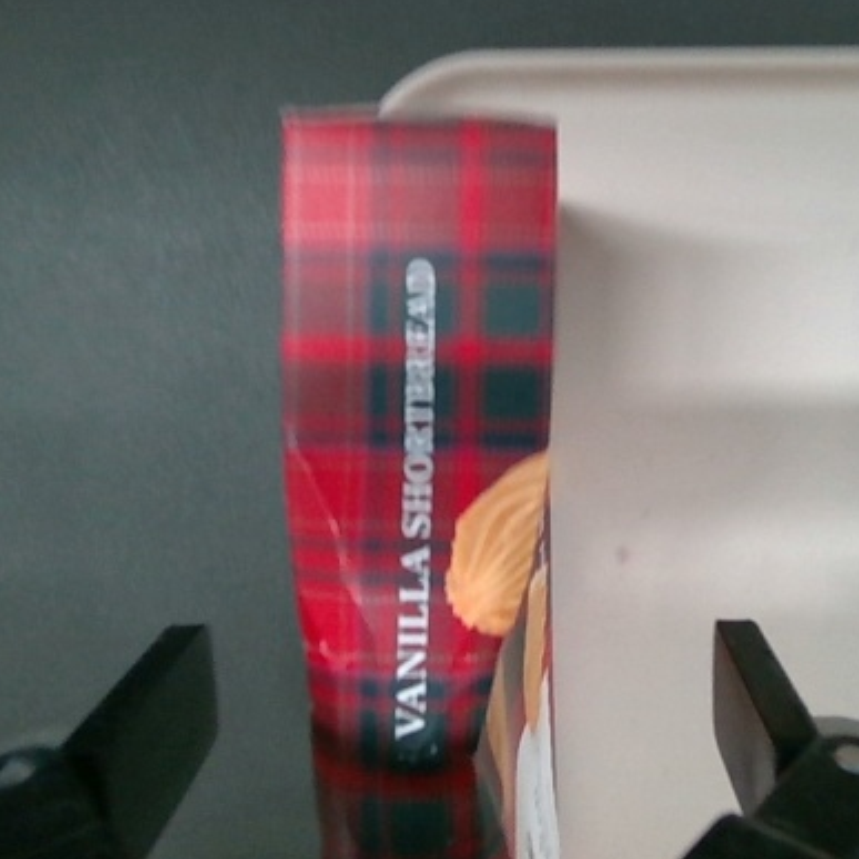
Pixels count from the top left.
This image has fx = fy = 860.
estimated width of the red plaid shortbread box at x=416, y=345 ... 1.5 in
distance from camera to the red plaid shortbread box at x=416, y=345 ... 4.8 in
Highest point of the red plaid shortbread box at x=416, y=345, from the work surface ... 4.6 in
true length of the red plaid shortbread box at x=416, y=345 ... 3.6 in
